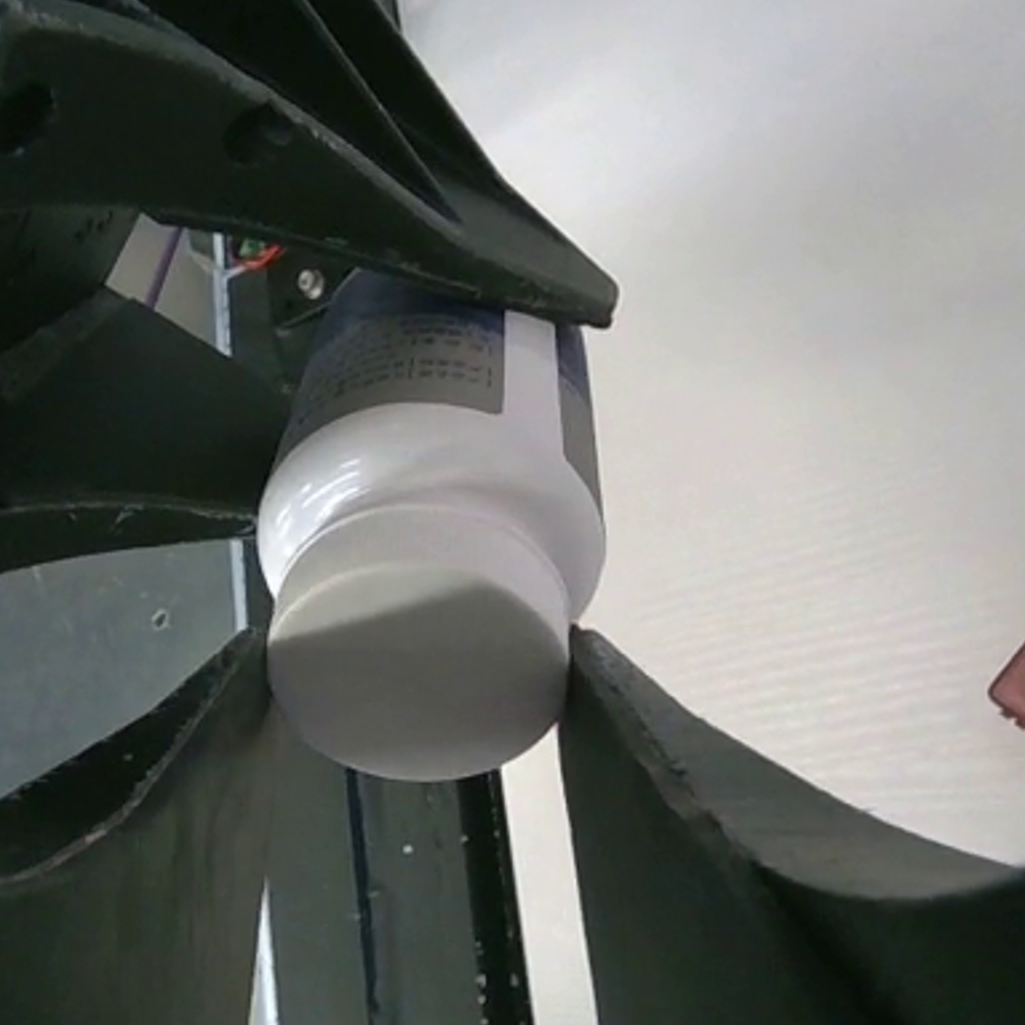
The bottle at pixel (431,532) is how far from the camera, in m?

0.125

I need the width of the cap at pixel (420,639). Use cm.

3.6

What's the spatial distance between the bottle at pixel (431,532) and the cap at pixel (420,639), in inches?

0.5

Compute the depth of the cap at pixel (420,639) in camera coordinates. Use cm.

12.6

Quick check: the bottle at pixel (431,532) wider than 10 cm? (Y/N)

N

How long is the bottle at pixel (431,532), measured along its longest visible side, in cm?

7.1

